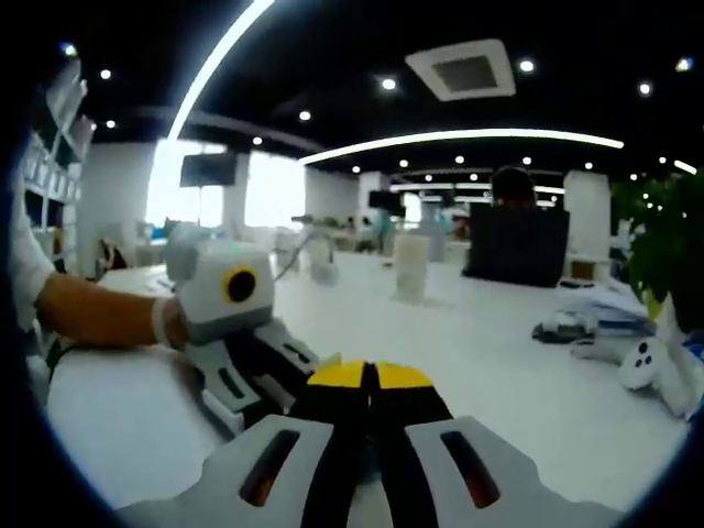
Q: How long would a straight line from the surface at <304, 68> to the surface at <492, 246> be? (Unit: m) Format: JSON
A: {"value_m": 3.127}
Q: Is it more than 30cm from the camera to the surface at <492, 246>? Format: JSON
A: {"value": true}
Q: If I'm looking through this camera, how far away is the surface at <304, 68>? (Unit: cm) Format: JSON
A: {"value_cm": 223.3}
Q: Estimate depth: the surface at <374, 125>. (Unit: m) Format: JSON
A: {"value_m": 4.051}
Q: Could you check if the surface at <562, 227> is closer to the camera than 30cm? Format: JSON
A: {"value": false}
